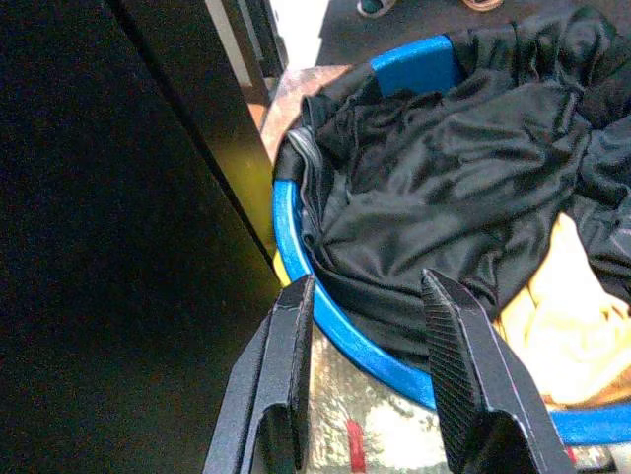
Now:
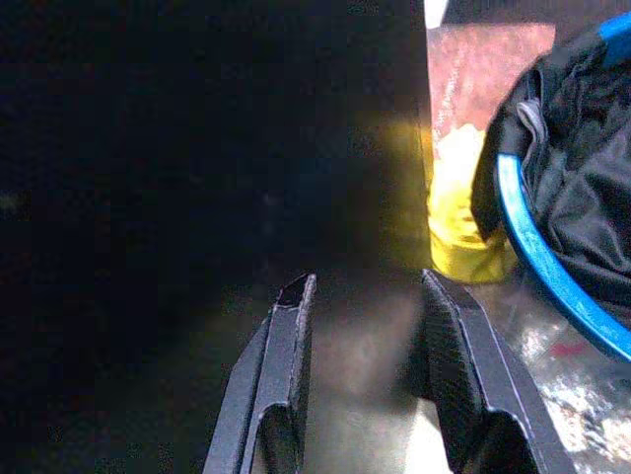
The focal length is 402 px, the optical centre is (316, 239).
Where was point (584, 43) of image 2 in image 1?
[358, 75]
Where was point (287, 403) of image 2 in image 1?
on the gripper
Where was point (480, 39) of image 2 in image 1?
hidden
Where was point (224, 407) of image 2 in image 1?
on the gripper
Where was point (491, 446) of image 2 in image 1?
on the gripper
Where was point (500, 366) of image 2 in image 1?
on the gripper
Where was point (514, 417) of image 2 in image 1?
on the gripper
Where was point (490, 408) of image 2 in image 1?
on the gripper
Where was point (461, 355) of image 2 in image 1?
on the gripper
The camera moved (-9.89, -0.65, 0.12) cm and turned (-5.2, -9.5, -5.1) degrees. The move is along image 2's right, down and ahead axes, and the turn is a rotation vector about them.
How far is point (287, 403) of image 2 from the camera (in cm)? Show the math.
Same point in image 1: it moves with the camera, so can't triangulate
Depth ≈ 6.9 cm
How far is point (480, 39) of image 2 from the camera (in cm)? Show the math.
Same point in image 1: hidden, so can't triangulate
Depth ≈ 91.8 cm
